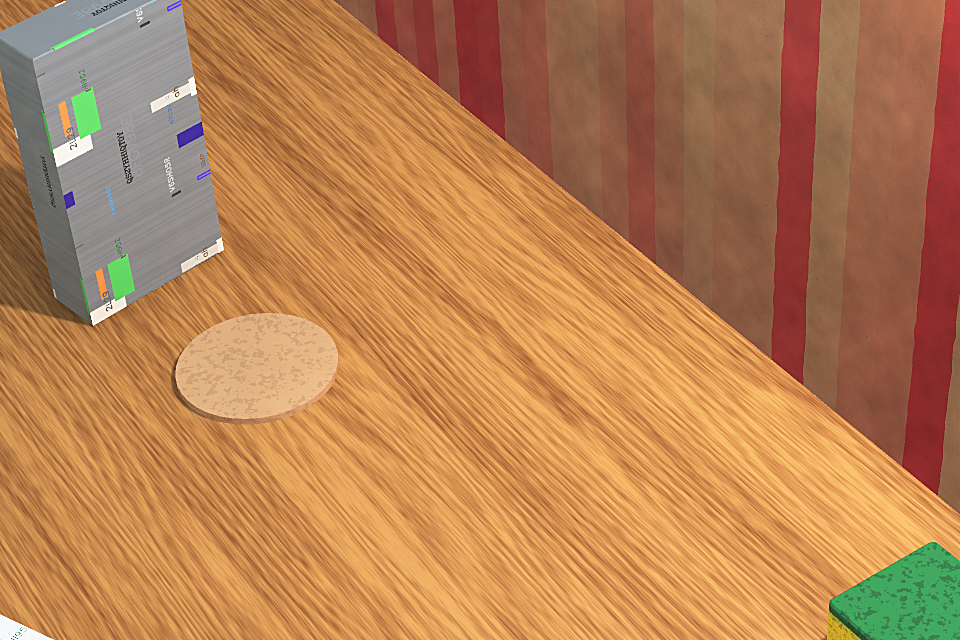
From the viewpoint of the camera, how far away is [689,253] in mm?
1648

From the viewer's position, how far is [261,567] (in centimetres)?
102.2

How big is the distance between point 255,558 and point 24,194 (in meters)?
0.362

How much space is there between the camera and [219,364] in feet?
3.732

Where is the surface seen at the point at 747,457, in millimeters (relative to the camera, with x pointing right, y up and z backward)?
(136, -70, -1062)

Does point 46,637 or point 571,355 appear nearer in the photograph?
point 46,637

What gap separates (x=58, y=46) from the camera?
3.526 ft

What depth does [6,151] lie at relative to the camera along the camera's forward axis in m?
1.319

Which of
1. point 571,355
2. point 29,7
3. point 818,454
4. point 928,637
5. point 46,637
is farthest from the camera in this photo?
point 29,7

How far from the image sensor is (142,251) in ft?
3.865

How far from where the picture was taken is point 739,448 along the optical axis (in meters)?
1.067

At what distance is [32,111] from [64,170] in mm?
36

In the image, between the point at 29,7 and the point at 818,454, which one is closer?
the point at 818,454

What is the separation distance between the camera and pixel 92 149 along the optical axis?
1.120 metres

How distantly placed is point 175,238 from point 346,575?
10.58 inches

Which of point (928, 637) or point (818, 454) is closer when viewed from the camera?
point (928, 637)

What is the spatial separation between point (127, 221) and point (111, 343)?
0.068 meters

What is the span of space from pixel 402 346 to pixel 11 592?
0.834 ft

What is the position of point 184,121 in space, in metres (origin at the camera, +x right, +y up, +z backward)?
(-0.163, 0.110, -1.158)

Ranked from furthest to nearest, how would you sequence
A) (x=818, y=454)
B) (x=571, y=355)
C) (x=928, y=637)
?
(x=571, y=355) > (x=818, y=454) > (x=928, y=637)

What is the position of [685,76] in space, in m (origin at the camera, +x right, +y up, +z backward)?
(0.152, 0.180, -1.550)

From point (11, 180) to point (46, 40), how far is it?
0.231 m

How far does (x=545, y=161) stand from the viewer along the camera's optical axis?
1802mm
